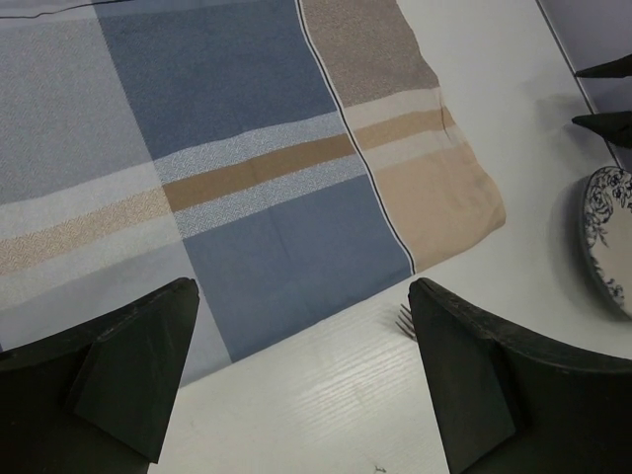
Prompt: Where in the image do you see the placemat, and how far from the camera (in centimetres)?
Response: column 248, row 168, 38.0 centimeters

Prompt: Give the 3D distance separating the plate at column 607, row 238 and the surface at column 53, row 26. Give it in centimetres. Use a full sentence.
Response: The 3D distance between the plate at column 607, row 238 and the surface at column 53, row 26 comes to 68.7 centimeters.

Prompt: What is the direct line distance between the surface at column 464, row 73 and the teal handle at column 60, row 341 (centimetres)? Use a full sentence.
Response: I can't tell, because I don't see any teal handle.

